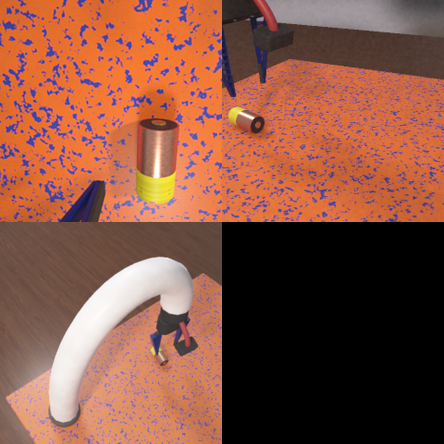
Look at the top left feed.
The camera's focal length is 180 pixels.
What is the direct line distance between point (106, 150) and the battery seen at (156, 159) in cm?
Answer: Going straight from point (106, 150) to the battery seen at (156, 159) covers 5.7 centimeters.
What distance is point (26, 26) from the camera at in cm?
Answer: Point (26, 26) lies at roughly 16.6 centimeters from the camera.
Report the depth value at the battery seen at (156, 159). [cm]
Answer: The range from the camera to the battery seen at (156, 159) is 13.2 centimeters.
